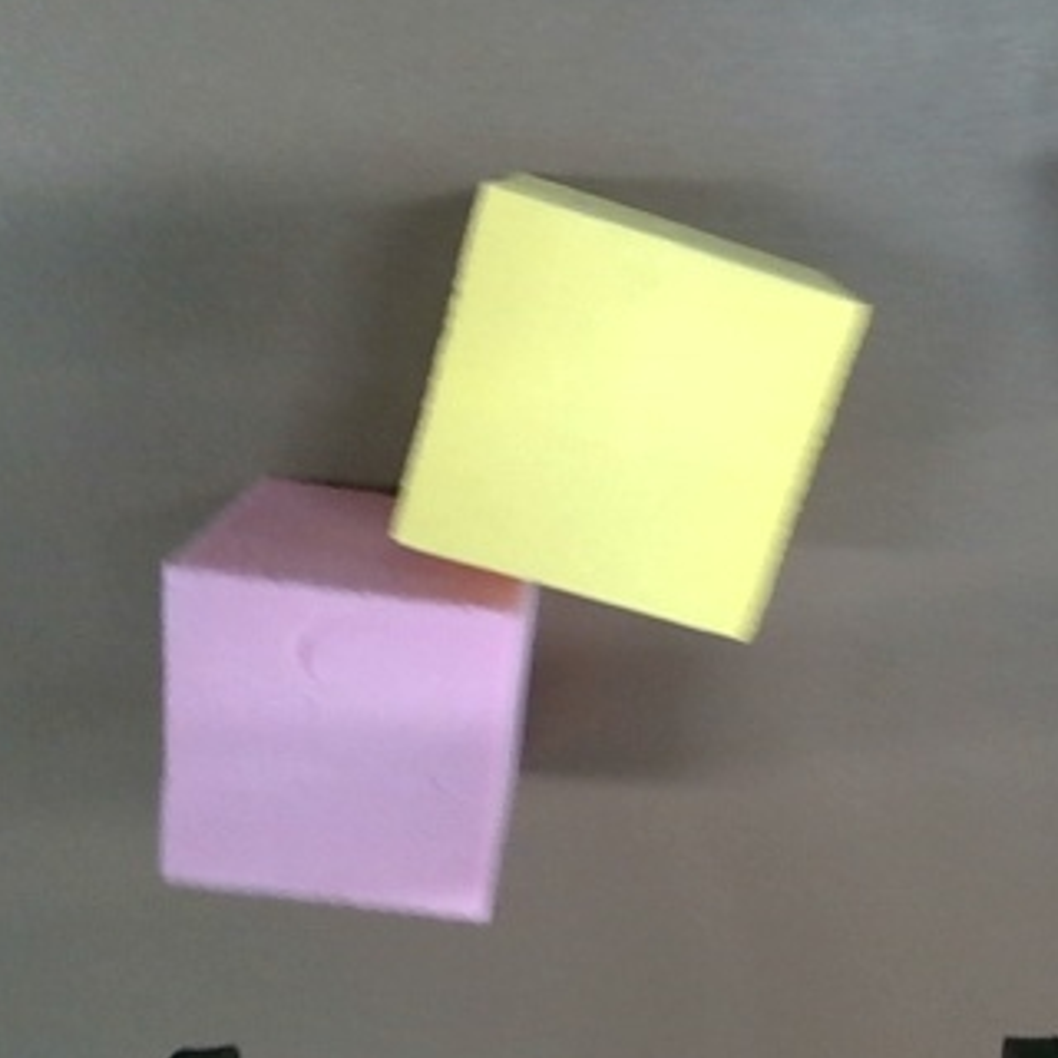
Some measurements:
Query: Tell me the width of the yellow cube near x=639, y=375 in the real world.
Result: 63 millimetres.
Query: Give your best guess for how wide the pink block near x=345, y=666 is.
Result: 61 millimetres.
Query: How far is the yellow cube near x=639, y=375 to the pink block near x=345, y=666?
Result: 72 millimetres.
